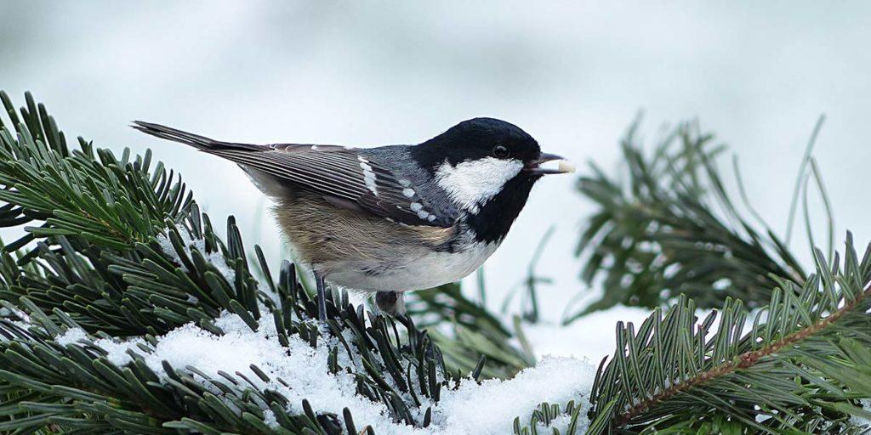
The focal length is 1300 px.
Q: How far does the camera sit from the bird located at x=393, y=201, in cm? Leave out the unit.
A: 31.4
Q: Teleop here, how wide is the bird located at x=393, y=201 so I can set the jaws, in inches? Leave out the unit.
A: 1.6
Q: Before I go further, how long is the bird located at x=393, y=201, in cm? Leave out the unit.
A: 10.6
